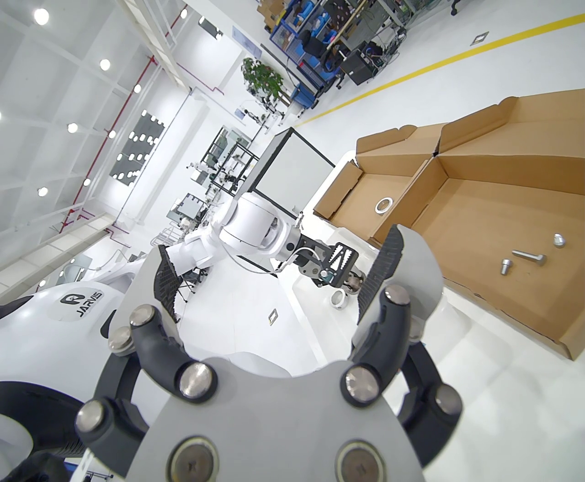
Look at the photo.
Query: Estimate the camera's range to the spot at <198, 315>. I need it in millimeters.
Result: 4043 millimeters.
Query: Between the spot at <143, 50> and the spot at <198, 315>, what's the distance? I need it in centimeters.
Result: 560.1 centimeters.
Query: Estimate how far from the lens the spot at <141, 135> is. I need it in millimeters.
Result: 5219 millimeters.
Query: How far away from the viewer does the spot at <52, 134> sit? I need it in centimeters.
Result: 351.0 centimeters.
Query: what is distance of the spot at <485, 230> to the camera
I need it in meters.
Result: 0.344 meters.
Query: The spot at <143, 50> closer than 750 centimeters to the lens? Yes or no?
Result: Yes.
